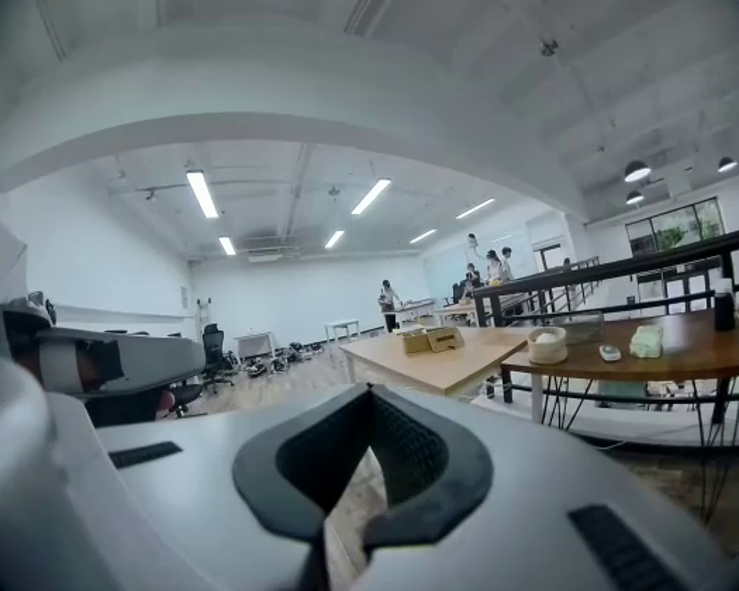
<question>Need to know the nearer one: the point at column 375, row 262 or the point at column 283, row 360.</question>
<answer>the point at column 283, row 360</answer>
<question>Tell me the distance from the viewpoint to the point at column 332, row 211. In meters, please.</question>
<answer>5.06 metres</answer>
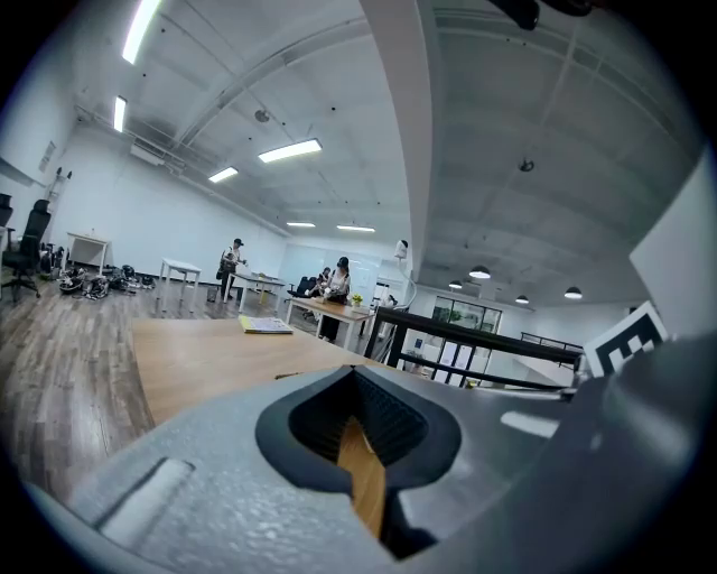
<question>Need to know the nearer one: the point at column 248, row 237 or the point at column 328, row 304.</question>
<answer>the point at column 328, row 304</answer>
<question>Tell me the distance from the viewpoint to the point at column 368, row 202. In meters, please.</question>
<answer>4.68 metres</answer>
